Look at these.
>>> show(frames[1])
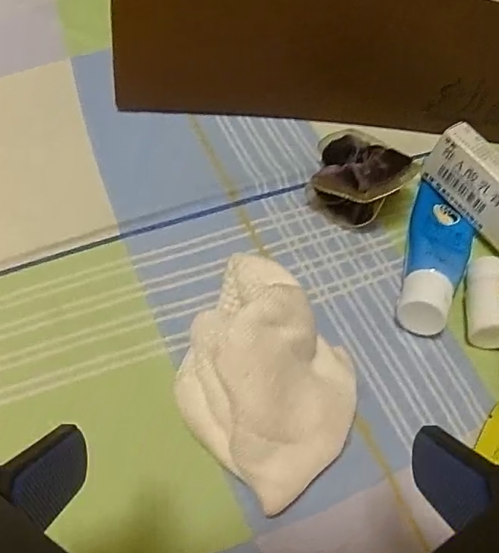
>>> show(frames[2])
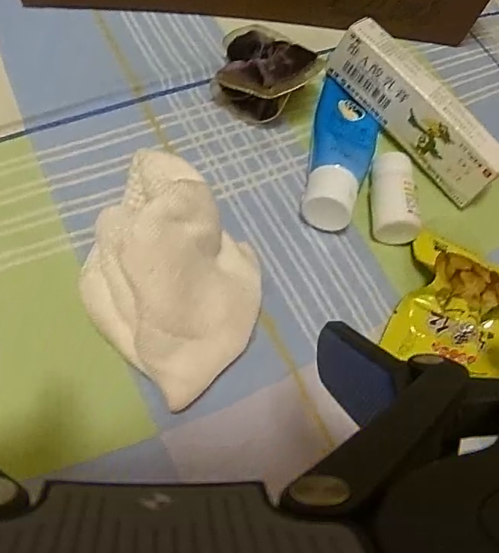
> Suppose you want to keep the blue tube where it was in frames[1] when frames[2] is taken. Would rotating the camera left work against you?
no
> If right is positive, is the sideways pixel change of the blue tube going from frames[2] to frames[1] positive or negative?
positive
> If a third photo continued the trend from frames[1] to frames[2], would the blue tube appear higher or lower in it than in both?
higher
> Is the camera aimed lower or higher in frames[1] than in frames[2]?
higher
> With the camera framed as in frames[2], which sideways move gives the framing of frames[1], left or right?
left
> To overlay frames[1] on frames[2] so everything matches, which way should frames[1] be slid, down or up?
up
